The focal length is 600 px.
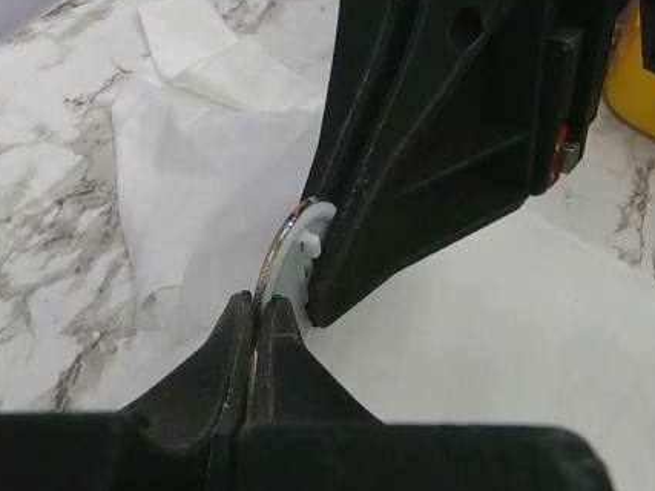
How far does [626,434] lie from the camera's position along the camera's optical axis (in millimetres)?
435

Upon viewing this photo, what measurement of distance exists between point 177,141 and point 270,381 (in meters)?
0.395

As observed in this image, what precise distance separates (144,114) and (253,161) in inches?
3.72

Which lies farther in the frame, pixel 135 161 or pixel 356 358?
pixel 135 161

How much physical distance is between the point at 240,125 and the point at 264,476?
18.27 inches

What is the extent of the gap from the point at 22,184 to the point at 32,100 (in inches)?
3.04

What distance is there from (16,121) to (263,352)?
41.2 centimetres

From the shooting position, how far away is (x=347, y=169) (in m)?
0.162

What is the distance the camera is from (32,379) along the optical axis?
357 millimetres

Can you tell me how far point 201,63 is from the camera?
494 mm

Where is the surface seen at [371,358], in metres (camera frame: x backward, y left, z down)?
(-0.415, -0.030, 0.077)

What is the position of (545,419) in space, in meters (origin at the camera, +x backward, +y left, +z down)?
(-0.425, -0.149, 0.120)

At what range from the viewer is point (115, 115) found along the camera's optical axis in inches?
17.98

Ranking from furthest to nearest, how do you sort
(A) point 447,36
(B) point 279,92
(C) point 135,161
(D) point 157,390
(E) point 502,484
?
(B) point 279,92
(C) point 135,161
(A) point 447,36
(D) point 157,390
(E) point 502,484

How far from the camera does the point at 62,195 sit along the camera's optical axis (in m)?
0.416

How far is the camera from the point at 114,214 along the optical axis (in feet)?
1.375

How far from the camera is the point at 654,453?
1.423 feet

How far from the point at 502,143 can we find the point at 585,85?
0.030 meters

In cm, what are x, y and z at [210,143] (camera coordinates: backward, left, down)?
(-46.4, 9.2, -8.0)

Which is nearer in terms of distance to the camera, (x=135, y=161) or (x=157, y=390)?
(x=157, y=390)

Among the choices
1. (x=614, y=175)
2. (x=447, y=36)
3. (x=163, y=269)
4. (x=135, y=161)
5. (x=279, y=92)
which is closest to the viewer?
(x=447, y=36)

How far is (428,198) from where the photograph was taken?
16.9cm

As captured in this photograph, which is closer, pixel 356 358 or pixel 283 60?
pixel 356 358
